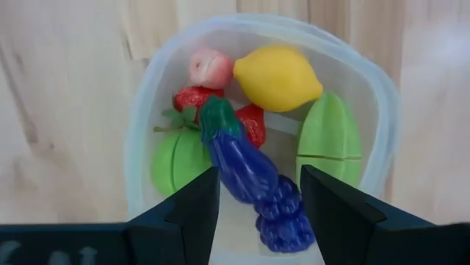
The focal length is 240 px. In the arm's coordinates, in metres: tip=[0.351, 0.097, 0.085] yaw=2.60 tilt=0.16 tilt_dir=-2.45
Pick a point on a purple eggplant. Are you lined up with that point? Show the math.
Purple eggplant: at (246, 165)
Where the gripper would land: (251, 155)
Offset right in the picture ≈ -0.003 m
Offset up in the picture ≈ -0.005 m
Picture right, in the arm's axes = (cos(yaw), sin(yaw)) = (cos(2.60), sin(2.60)) = (-0.857, 0.516)
Picture up, in the arm's axes = (-sin(yaw), cos(yaw)) = (-0.516, -0.857)
Move = offset right · picture right + offset up · picture up = -0.003 · (-0.857, 0.516) + (-0.005) · (-0.516, -0.857) = (0.005, 0.003) m
Goal = tip + move = (0.351, 0.097) + (0.005, 0.003) = (0.356, 0.100) m
Length of the move = √(0.005² + 0.003²) = 0.006 m
Lined up (within 0.02 m)? 0.006 < 0.02, so yes
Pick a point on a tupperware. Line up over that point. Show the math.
Tupperware: at (382, 125)
Where the gripper would land: (251, 155)
Offset right in the picture ≈ 0.090 m
Offset up in the picture ≈ 0.016 m
Picture right, in the arm's axes = (cos(yaw), sin(yaw)) = (cos(2.60), sin(2.60)) = (-0.857, 0.516)
Picture up, in the arm's axes = (-sin(yaw), cos(yaw)) = (-0.516, -0.857)
Move = offset right · picture right + offset up · picture up = 0.090 · (-0.857, 0.516) + 0.016 · (-0.516, -0.857) = (-0.085, 0.033) m
Goal = tip + move = (0.351, 0.097) + (-0.085, 0.033) = (0.266, 0.130) m
Length of the move = √((-0.085)² + 0.033²) = 0.091 m
Lined up to begin with (within 0.02 m)? 0.091 ≥ 0.02, so no
